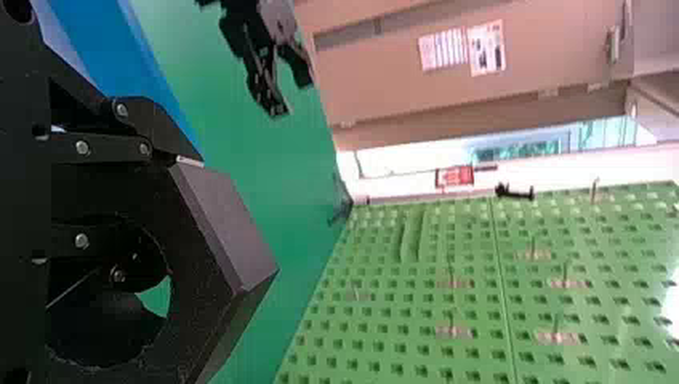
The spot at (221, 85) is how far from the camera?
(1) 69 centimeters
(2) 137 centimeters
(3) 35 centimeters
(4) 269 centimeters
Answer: (1) 69 centimeters
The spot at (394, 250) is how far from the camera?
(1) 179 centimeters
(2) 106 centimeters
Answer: (2) 106 centimeters
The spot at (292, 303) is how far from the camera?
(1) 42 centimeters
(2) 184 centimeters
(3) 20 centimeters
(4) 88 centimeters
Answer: (4) 88 centimeters
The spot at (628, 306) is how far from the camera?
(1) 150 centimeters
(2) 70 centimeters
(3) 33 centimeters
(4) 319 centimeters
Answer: (2) 70 centimeters
